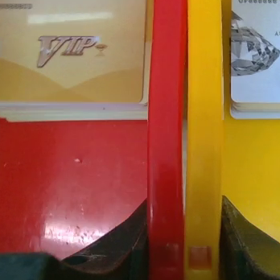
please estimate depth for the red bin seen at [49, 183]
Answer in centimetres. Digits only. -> 18.9
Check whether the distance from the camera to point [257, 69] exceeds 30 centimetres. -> no
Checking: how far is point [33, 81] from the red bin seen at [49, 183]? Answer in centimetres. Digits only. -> 5.7
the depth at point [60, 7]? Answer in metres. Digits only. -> 0.175
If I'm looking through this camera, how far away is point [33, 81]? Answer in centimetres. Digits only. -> 17.0
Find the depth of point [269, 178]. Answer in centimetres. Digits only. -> 16.6
